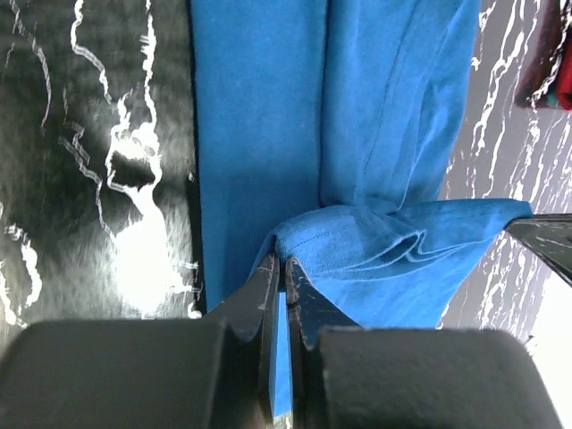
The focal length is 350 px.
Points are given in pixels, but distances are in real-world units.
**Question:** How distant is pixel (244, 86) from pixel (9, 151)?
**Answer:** Around 10.1 cm

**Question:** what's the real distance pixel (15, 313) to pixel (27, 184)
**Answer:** Around 5.7 cm

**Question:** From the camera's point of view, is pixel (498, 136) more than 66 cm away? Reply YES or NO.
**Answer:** NO

